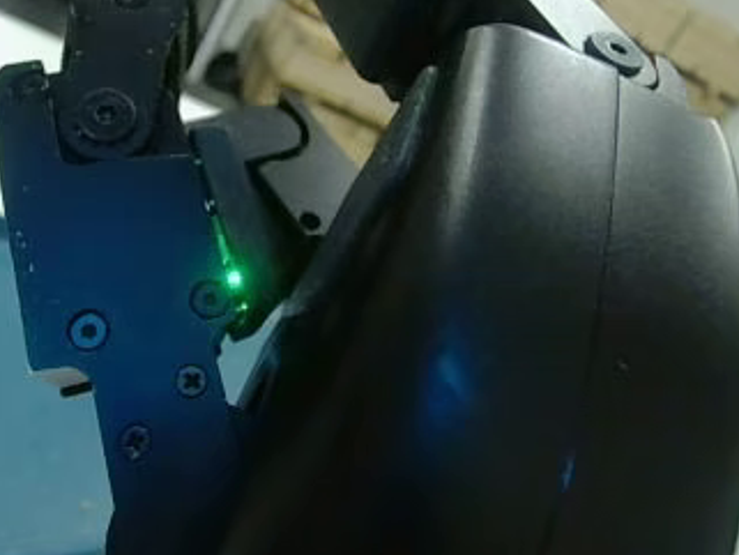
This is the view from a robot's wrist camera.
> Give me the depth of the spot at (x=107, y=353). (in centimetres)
7.0 cm
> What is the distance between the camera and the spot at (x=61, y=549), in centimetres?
20.8 cm
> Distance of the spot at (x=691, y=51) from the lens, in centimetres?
268.7 cm
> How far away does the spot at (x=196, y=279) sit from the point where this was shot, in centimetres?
7.3 cm
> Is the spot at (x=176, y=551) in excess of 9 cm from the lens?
no
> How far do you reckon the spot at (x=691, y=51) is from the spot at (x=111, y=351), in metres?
3.004 m
